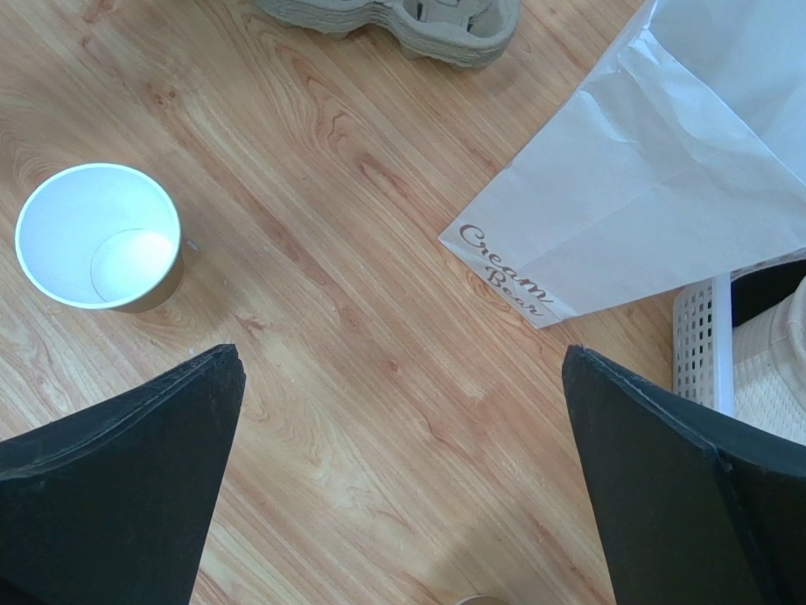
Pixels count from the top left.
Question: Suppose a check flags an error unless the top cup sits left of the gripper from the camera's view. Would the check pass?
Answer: yes

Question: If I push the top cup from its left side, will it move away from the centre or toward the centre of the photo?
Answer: toward the centre

